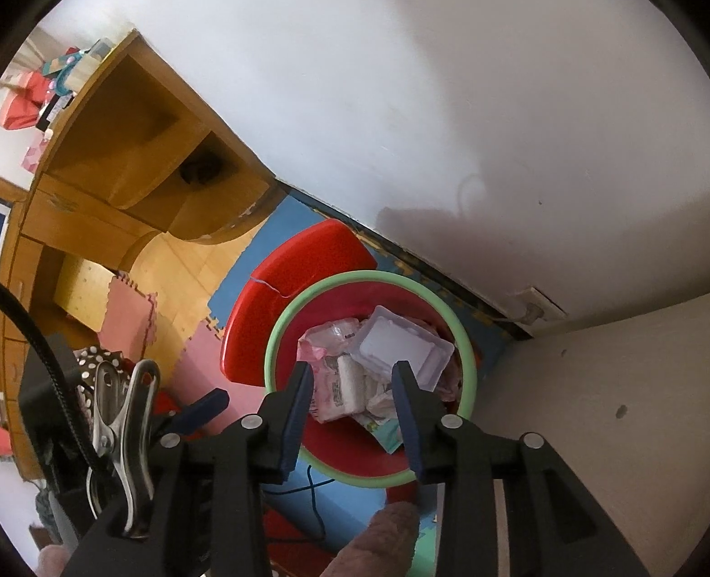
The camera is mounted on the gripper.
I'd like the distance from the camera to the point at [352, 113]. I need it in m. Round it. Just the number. 0.28
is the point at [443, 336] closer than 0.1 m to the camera no
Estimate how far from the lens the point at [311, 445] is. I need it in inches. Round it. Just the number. 12
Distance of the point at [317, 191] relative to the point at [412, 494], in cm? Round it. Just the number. 87
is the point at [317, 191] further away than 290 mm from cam yes
